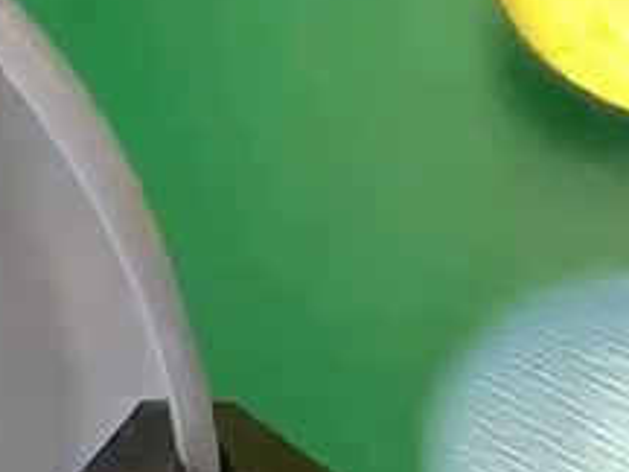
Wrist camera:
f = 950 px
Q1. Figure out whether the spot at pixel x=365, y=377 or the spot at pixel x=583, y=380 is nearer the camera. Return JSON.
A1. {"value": "spot at pixel x=583, y=380"}

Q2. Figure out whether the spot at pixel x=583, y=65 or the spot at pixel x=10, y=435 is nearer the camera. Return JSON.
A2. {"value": "spot at pixel x=10, y=435"}

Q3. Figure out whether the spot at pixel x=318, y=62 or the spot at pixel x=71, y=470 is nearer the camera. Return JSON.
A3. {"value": "spot at pixel x=71, y=470"}

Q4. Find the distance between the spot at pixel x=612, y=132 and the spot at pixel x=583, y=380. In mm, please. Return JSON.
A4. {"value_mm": 104}

